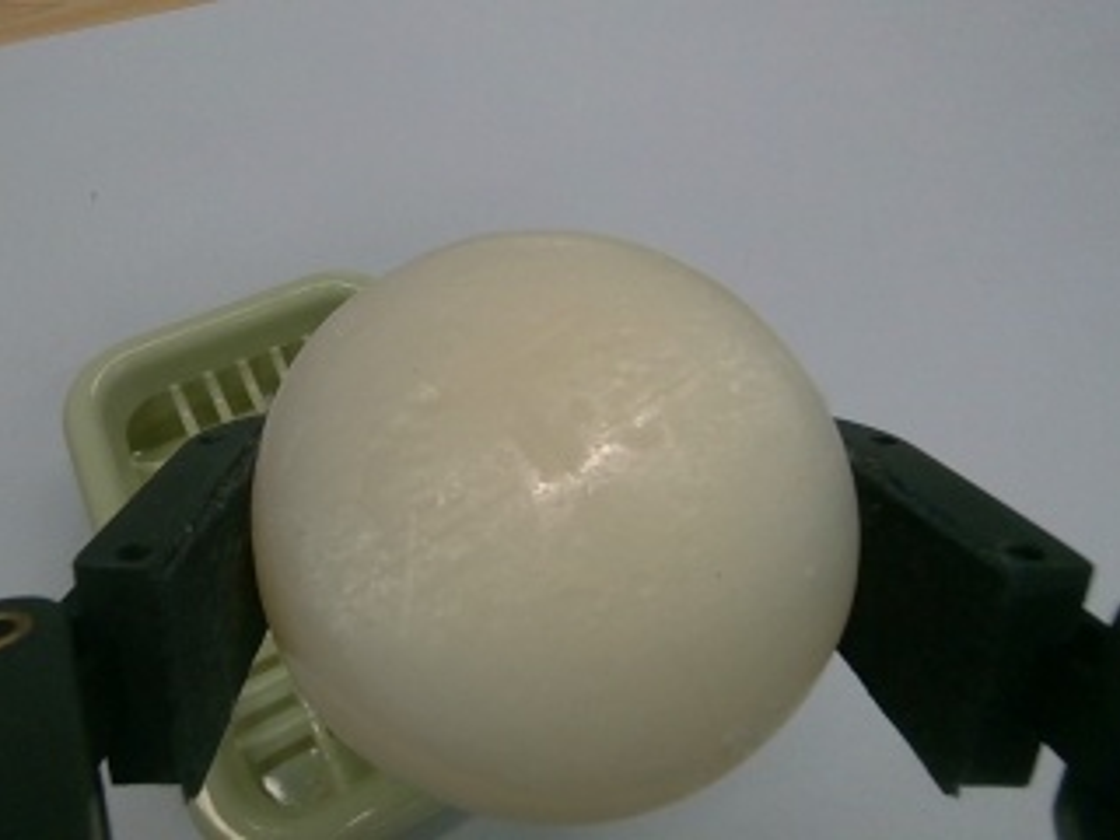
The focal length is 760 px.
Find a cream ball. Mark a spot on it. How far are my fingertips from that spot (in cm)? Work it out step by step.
Where the fingertips would meet: at (520, 470), depth ~ 11.4 cm
Cream ball: at (554, 502), depth ~ 7.0 cm
Ahead = object depth - fingertip depth = 7.0 - 11.4 = -4.4 cm
Right of the fingertips ~ 0.0 cm
Down from the fingertips ~ 0.0 cm
Distance = sqrt(ahead**2 + right**2 + down**2) = sqrt((-4.4)**2 + 0.0**2 + 0.0**2) = 4.4 cm
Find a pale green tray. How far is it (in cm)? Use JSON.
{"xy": [190, 376], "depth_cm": 18.8}
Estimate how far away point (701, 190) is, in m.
0.264
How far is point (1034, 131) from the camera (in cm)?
29.2
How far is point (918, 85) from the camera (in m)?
0.302
